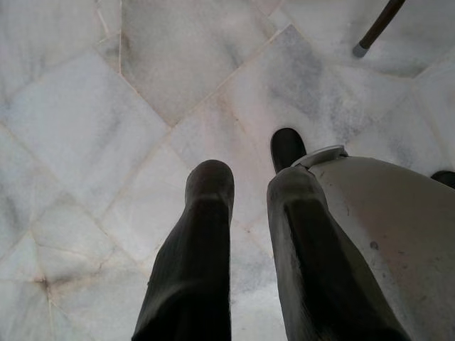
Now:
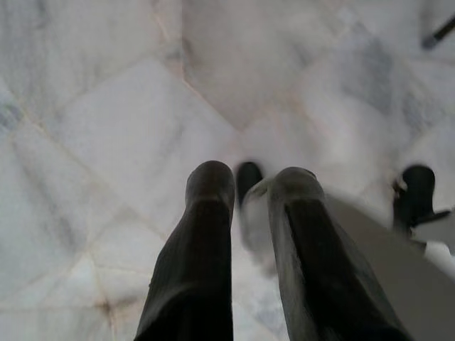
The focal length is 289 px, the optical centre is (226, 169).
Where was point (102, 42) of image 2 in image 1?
[48, 35]
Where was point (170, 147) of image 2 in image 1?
[107, 138]
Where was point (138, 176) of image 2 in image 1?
[77, 164]
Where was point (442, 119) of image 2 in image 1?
[369, 127]
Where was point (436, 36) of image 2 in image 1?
[361, 43]
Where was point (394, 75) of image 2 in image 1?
[323, 81]
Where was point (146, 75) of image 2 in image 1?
[87, 69]
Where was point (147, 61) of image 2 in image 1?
[88, 55]
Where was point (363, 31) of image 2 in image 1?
[295, 36]
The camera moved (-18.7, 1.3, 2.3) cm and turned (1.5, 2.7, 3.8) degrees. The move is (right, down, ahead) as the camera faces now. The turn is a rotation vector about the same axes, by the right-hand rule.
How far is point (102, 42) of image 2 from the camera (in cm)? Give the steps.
Match in image 1: (48, 35)
Lens distortion: small
Corrected for the turn = (48, 35) rotated by (-1.5, -2.7, -3.8) degrees = (22, 53)
Parallax in x = 22 - 102 = -80 px
Pixels from centre = 22 - 226 = -204 px
Depth = (focal length × move right - pixels from centre × move ahead) / parallax = (289 × (-18.7) - (-204) × 2.3) / (-80) = (-5404.3 - (-469.2)) / (-80) = -4935.1 / (-80) = 61.7 cm
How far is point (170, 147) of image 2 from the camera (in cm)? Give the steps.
Match in image 1: (107, 138)
Lens distortion: small
Corrected for the turn = (107, 138) rotated by (-1.5, -2.7, -3.8) degrees = (89, 154)
Parallax in x = 89 - 170 = -81 px
Pixels from centre = 89 - 226 = -137 px
Depth = (focal length × move right - pixels from centre × move ahead) / parallax = (289 × (-18.7) - (-137) × 2.3) / (-81) = (-5404.3 - (-315.1)) / (-81) = -5089.2 / (-81) = 62.8 cm
